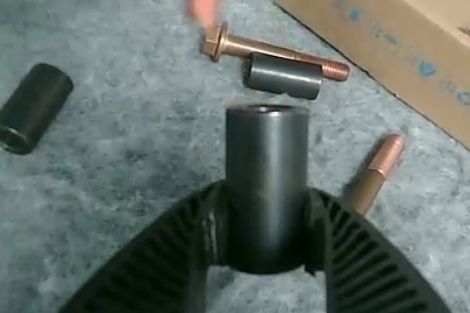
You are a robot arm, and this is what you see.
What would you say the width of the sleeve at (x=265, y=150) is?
1.8 cm
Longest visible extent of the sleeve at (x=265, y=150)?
3.7 cm
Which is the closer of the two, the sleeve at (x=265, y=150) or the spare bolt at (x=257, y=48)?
the sleeve
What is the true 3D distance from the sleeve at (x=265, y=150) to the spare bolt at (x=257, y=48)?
15.0 cm
